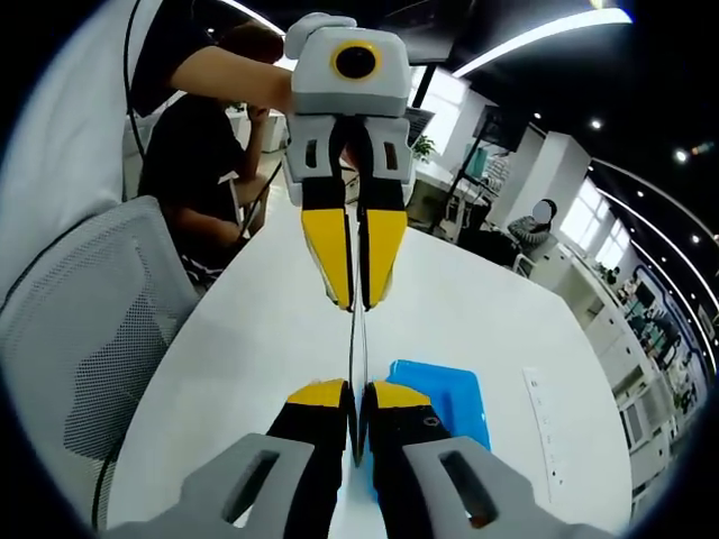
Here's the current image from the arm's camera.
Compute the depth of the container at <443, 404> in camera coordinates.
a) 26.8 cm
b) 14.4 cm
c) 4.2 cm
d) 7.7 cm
a
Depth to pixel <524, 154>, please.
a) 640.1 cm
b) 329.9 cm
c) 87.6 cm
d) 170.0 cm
b
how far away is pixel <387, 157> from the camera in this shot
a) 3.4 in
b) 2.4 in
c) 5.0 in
c
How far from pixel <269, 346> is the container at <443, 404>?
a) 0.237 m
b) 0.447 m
a
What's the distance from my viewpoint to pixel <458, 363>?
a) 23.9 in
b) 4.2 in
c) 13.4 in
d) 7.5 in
c
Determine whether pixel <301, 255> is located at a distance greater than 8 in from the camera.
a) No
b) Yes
b
